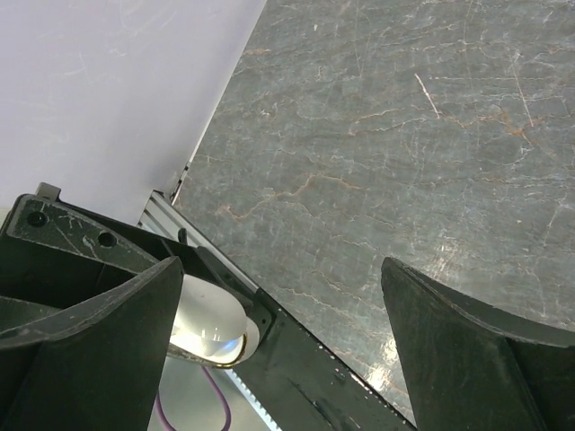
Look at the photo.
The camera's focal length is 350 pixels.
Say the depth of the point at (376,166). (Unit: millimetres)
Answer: 420 mm from the camera.
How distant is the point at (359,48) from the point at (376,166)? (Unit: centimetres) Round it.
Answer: That's roughly 18 cm.
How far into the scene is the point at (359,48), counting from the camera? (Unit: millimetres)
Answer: About 473 mm from the camera.
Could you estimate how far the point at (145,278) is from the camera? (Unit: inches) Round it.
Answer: Roughly 5 in from the viewpoint.
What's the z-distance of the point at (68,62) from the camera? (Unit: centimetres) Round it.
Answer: I'd say 54 cm.
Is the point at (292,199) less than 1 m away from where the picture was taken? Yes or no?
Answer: Yes
